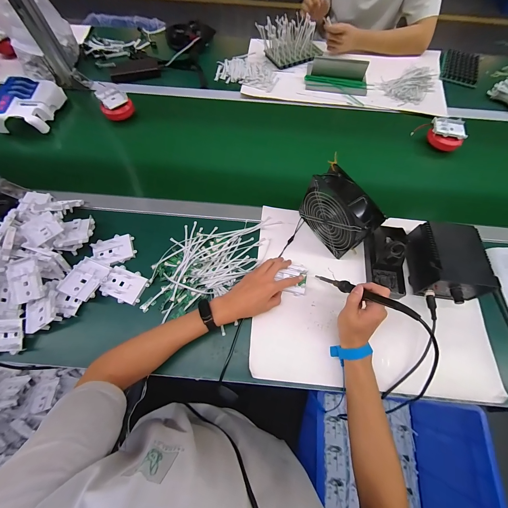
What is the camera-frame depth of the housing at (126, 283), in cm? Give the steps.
Edge pixels: (101, 283), (139, 300)
Real span across the view: about 8.6 cm
Span in pixels = sqrt((139 - 101)^2 + (300 - 283)^2) = 42 px
Focal length: about 240 px
Depth = focal length * real span / span in pixels = 240 * 8.6 / 42 = 49.1 cm
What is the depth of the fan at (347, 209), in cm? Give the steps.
Edge pixels: (311, 179), (364, 239)
Real span across the view: about 17.1 cm
Span in pixels = sqrt((364 - 311)^2 + (239 - 179)^2) = 80 px
Depth = focal length * real span / span in pixels = 240 * 17.1 / 80 = 51.3 cm
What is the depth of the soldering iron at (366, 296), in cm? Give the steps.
Edge pixels: (315, 275), (422, 319)
Real span across the view: about 20.4 cm
Span in pixels = sqrt((422 - 315)^2 + (319 - 275)^2) = 116 px
Depth = focal length * real span / span in pixels = 240 * 20.4 / 116 = 42.2 cm
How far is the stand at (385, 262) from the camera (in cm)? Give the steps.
Edge pixels: (393, 227), (392, 297)
Real span across the view: about 15.5 cm
Span in pixels = sqrt((393 - 392)^2 + (297 - 227)^2) = 70 px
Depth = focal length * real span / span in pixels = 240 * 15.5 / 70 = 53.1 cm
